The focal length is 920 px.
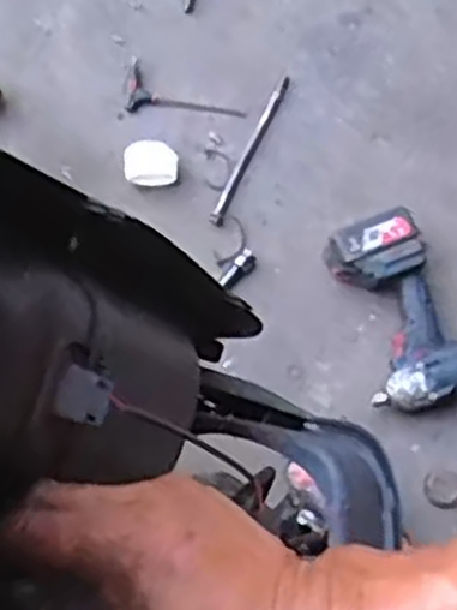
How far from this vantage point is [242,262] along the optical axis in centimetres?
119.5

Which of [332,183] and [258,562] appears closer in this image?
[258,562]

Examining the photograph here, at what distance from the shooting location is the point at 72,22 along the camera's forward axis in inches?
49.07

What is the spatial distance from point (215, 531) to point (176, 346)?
6.39 inches

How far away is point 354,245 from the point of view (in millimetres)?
1168

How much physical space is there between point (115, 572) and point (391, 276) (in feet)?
2.949

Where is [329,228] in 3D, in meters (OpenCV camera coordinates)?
(0.133, -0.102, 1.238)

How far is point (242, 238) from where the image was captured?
3.999 ft

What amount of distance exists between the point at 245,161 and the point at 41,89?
291 millimetres

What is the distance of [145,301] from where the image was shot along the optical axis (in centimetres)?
43.0

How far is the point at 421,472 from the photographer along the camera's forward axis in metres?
1.187

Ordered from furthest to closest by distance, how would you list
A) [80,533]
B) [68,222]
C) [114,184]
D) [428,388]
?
[114,184]
[428,388]
[68,222]
[80,533]

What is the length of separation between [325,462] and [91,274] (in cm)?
27.9

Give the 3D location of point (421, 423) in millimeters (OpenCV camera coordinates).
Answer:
(244, 149, 1191)

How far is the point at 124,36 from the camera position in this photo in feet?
4.163

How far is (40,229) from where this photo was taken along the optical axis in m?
0.343

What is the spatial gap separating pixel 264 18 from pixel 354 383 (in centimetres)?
53.0

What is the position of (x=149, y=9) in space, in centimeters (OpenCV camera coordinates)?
(-11.2, -41.6, 128.9)

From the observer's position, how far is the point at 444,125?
129.8cm

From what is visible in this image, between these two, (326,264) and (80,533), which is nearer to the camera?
(80,533)

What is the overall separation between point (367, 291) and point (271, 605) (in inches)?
36.63

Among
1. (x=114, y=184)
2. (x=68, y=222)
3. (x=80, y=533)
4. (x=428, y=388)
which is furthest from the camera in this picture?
(x=114, y=184)
